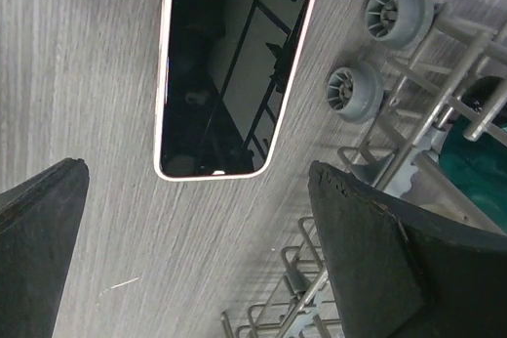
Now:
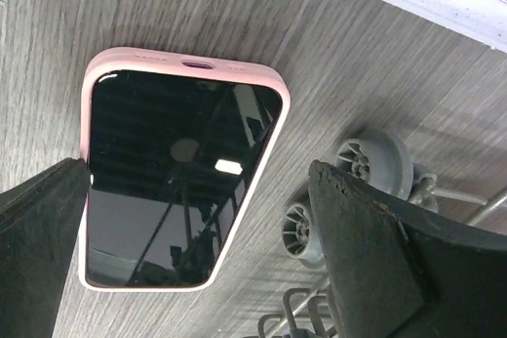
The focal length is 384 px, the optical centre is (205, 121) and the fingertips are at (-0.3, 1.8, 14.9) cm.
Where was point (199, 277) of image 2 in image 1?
[259, 160]
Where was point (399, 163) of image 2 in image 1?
[422, 2]
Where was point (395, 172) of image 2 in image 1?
[419, 10]
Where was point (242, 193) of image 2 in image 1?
[287, 70]
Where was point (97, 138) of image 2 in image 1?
out of view
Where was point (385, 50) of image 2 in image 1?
out of view
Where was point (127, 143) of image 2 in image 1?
out of view
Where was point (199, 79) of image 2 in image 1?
out of view
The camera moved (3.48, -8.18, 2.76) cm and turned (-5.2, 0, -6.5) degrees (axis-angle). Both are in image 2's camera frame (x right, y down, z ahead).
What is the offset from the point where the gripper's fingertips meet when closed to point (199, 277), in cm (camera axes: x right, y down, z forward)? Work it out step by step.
Same point in image 1: (259, 160)
Lens distortion: small
Without the rotation = (259, 160) rotated by (5.2, 0, 6.5) degrees = (256, 131)
Disparity in y = 131 - 277 = -146 px
Pixels from centre = 131 - 121 = 10 px
Depth = (focal length × move down - pixels from centre × move ahead) / disparity = (384 × (-8.18) - 10 × 2.76) / (-146) = (-3141.12 - 27.6) / (-146) = -3168.72 / (-146) = 21.7 cm
Right of the camera = (x - centre x) × depth / focal length = (199 - 205) × 21.7 / 384 = -0.3 cm
Down from the camera = (y - centre y) × depth / focal length = (277 - 121) × 21.7 / 384 = 8.8 cm
Offset = (right, down, depth) - fingertips = (-0.3, 8.8, 21.7) - (-0.3, 1.8, 14.9) = (0.0, 7.0, 6.8) cm
Would closing now pinch that exact spot? no
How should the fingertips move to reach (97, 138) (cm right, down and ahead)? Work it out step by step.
Same point in image 1: out of view, so can't triangulate
Depth by eye ≈ 14.3 cm
Right of the camera = (x - centre x) × depth / focal length = (97 - 205) × 14.3 / 384 = -4.0 cm
Down from the camera = (y - centre y) × depth / focal length = (138 - 121) × 14.3 / 384 = 0.6 cm
Offset = (right, down, depth) - fingertips = (-4.0, 0.6, 14.3) - (-0.3, 1.8, 14.9) = (-3.7, -1.2, -0.6) cm
Would closing now pinch that exact spot? maybe
